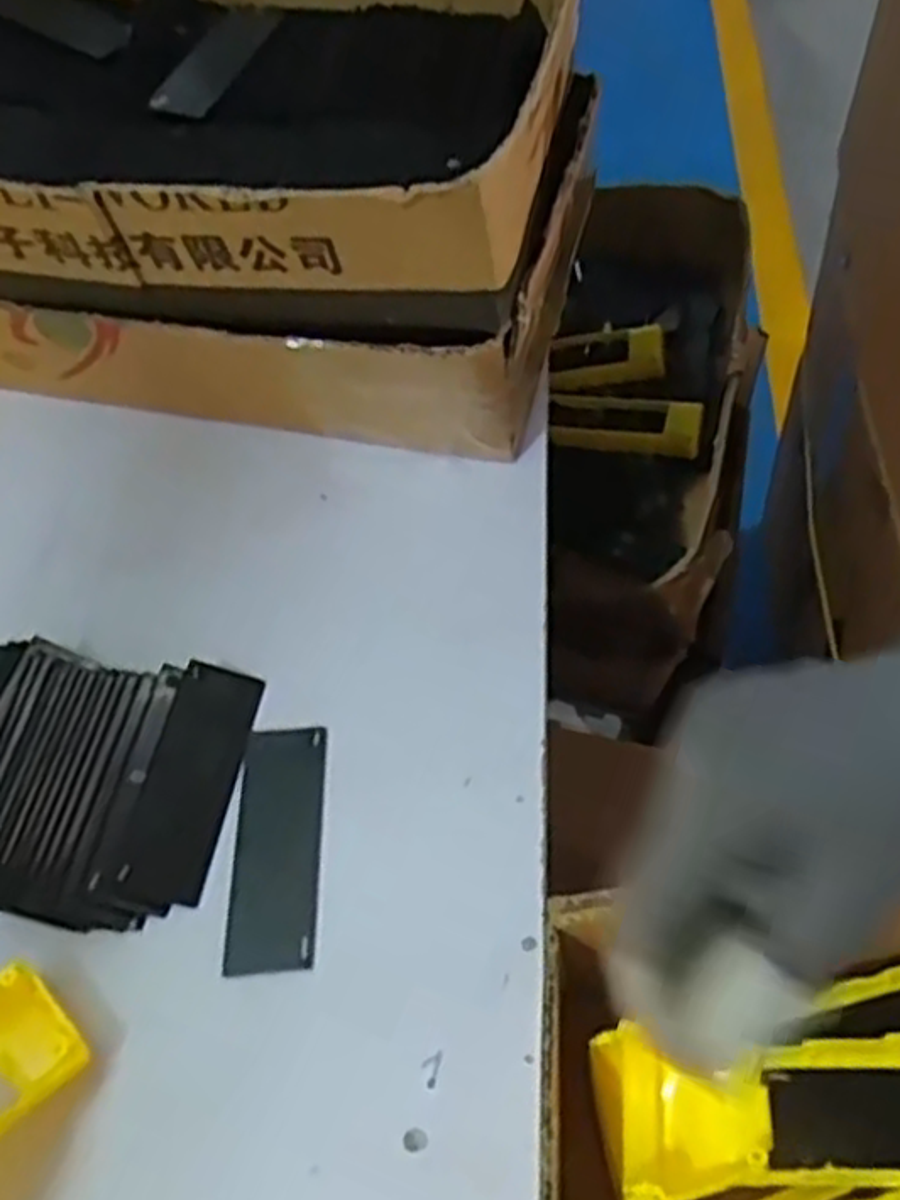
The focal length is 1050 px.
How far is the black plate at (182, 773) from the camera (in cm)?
39.5
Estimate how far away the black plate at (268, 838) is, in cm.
38.6
